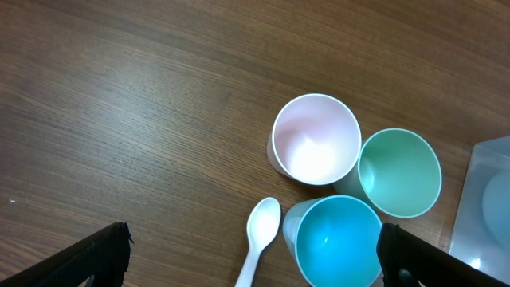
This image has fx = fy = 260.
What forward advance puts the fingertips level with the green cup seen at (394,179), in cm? Looks like 15.1 cm.
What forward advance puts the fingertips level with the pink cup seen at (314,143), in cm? Looks like 18.9 cm.
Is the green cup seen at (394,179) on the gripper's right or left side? Right, judging by the image.
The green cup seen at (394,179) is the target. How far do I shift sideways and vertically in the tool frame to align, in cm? Go 14.3 cm right and 7.7 cm down.
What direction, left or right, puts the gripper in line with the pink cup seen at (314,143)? Right, judging by the image.
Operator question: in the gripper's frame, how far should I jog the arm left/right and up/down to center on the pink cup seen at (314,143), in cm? Move the gripper 6.6 cm right and 5.4 cm down.
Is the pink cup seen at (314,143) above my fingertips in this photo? Yes.
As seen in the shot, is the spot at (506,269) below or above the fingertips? In the shot, the spot at (506,269) is below the fingertips.
